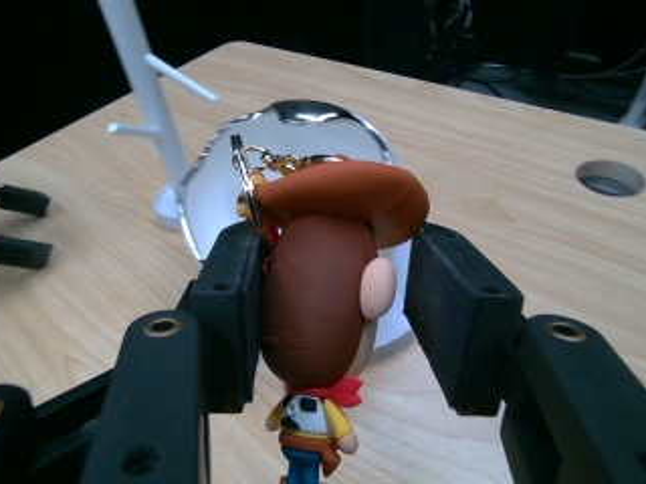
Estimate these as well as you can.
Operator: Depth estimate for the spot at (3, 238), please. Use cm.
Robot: It's about 32.4 cm away.
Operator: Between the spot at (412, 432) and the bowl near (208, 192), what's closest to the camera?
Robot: That would be the spot at (412, 432).
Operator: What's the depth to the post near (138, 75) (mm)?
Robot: It's about 295 mm away.
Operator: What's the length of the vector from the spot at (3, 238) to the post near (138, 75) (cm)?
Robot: I get 16.6 cm.
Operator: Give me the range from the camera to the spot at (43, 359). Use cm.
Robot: It's about 29.0 cm away.
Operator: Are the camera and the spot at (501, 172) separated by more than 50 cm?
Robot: nope
